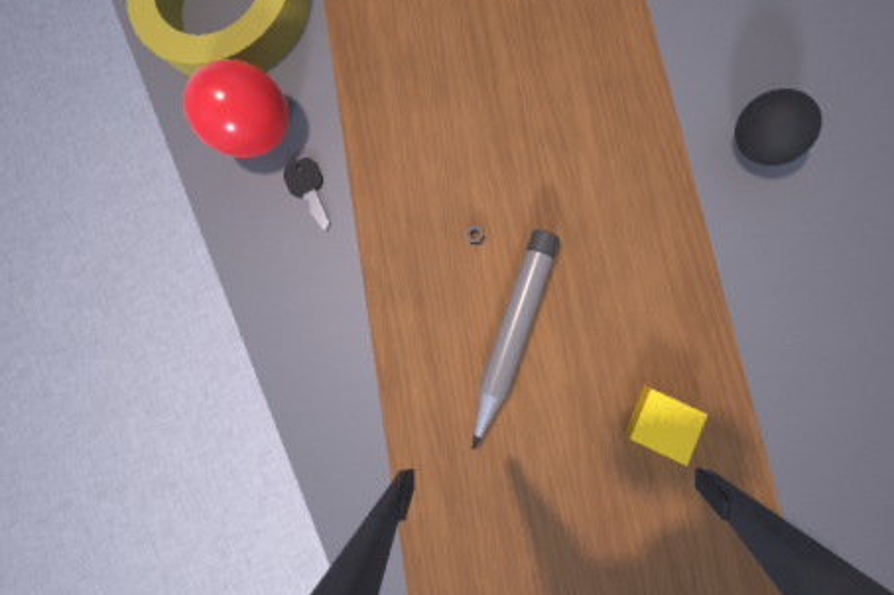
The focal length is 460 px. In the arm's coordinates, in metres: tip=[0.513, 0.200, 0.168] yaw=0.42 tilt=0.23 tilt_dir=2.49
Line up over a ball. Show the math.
Ball: at (778, 127)
Going straight down, the gripper lands at: (547, 410)
Gap right in the image ≈ 0.119 m
Gap up in the image ≈ 0.145 m
Image right, in the arm's axes = (cos(yaw), sin(yaw)) = (cos(0.42), sin(0.42)) = (0.913, 0.408)
Image up, in the arm's axes = (-sin(yaw), cos(yaw)) = (-0.408, 0.913)
Move = gap right × image right + gap up × image up = 0.119 × (0.913, 0.408) + 0.145 × (-0.408, 0.913) = (0.049, 0.181) m
Target = tip + move = (0.513, 0.200) + (0.049, 0.181) = (0.562, 0.381) m
Length of the move = √(0.049² + 0.181²) = 0.188 m
Lined up to begin with (within 0.02 m)? 0.188 ≥ 0.02, so no
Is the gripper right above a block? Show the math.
Block: at (666, 424)
Going straight down, the gripper lands at: (547, 410)
Gap right in the image ≈ 0.061 m
Gap up in the image ≈ -0.004 m
Image right, in the arm's axes = (cos(yaw), sin(yaw)) = (cos(0.42), sin(0.42)) = (0.913, 0.408)
Image up, in the arm's axes = (-sin(yaw), cos(yaw)) = (-0.408, 0.913)
Move = gap right × image right + gap up × image up = 0.061 × (0.913, 0.408) + (-0.004) × (-0.408, 0.913) = (0.057, 0.021) m
Target = tip + move = (0.513, 0.200) + (0.057, 0.021) = (0.570, 0.221) m
Length of the move = √(0.057² + 0.021²) = 0.061 m
Lined up (within 0.02 m)? 0.061 ≥ 0.02, so no
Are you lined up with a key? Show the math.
Key: at (308, 188)
Going straight down, the gripper lands at: (547, 410)
Gap right in the image ≈ -0.149 m
Gap up in the image ≈ 0.135 m
Image right, in the arm's axes = (cos(yaw), sin(yaw)) = (cos(0.42), sin(0.42)) = (0.913, 0.408)
Image up, in the arm's axes = (-sin(yaw), cos(yaw)) = (-0.408, 0.913)
Move = gap right × image right + gap up × image up = -0.149 × (0.913, 0.408) + 0.135 × (-0.408, 0.913) = (-0.191, 0.062) m
Target = tip + move = (0.513, 0.200) + (-0.191, 0.062) = (0.322, 0.262) m
Length of the move = √((-0.191)² + 0.062²) = 0.201 m
Lined up (within 0.02 m)? 0.201 ≥ 0.02, so no
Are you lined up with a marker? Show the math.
Marker: at (514, 328)
Going straight down, the gripper lands at: (547, 410)
Gap right in the image ≈ -0.017 m
Gap up in the image ≈ 0.046 m
Image right, in the arm's axes = (cos(yaw), sin(yaw)) = (cos(0.42), sin(0.42)) = (0.913, 0.408)
Image up, in the arm's axes = (-sin(yaw), cos(yaw)) = (-0.408, 0.913)
Move = gap right × image right + gap up × image up = -0.017 × (0.913, 0.408) + 0.046 × (-0.408, 0.913) = (-0.034, 0.035) m
Target = tip + move = (0.513, 0.200) + (-0.034, 0.035) = (0.479, 0.235) m
Length of the move = √((-0.034)² + 0.035²) = 0.049 m
Lined up (within 0.02 m)? 0.049 ≥ 0.02, so no
